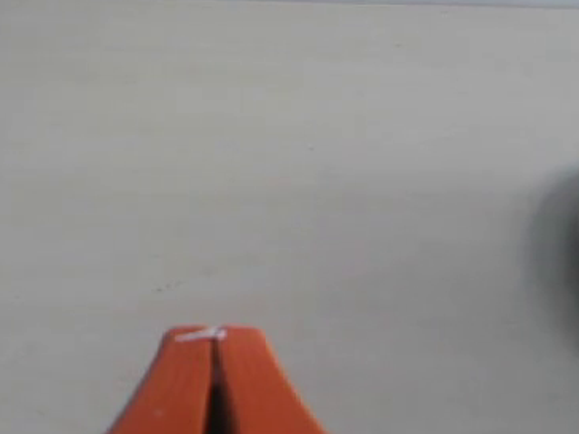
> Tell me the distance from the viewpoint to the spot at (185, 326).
35.7 centimeters.
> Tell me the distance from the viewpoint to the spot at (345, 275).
39.5 centimeters.
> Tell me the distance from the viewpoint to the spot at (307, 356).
35.1 centimeters.
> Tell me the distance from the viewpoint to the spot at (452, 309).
38.4 centimeters.
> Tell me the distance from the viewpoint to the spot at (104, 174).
44.4 centimeters.
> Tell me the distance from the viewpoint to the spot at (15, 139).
46.5 centimeters.
